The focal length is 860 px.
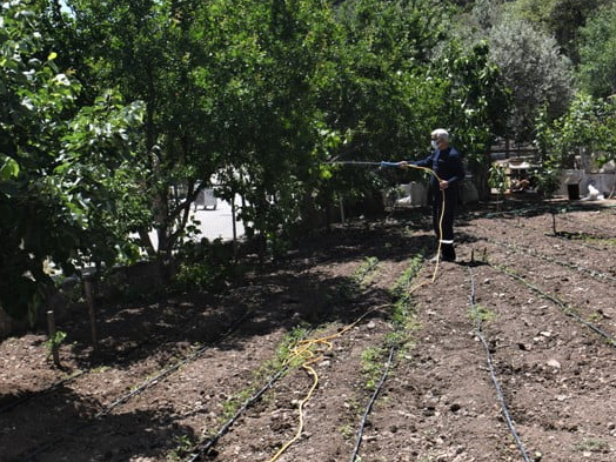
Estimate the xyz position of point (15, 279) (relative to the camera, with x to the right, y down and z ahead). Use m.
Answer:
(-2.15, 0.35, 6.29)

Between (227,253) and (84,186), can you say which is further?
(227,253)

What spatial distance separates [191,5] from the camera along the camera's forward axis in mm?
11213

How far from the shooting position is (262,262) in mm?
14747

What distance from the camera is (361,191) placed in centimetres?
1705

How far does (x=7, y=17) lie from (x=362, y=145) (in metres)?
10.5

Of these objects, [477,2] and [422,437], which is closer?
[422,437]

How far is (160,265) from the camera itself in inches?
471

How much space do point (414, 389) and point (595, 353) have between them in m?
1.85

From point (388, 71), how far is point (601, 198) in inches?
428

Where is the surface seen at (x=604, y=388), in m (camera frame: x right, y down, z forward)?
(2.35, 1.25, 6.82)

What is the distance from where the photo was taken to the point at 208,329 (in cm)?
970

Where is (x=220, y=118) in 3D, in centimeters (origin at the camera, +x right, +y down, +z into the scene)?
(-112, -144, 1095)

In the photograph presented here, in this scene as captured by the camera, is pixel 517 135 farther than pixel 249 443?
Yes

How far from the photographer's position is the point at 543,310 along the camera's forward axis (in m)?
9.33

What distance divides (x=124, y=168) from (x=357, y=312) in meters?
3.67

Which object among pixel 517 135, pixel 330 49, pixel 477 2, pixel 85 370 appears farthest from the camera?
pixel 477 2

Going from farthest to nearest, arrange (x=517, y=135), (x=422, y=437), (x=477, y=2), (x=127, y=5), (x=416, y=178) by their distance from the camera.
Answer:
(x=477, y=2) → (x=517, y=135) → (x=416, y=178) → (x=127, y=5) → (x=422, y=437)

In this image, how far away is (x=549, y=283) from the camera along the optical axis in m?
10.8

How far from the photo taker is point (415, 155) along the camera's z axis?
1719 cm

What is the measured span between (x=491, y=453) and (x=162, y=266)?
7205mm

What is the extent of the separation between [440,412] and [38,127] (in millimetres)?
3762

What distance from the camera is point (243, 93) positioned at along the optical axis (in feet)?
36.3
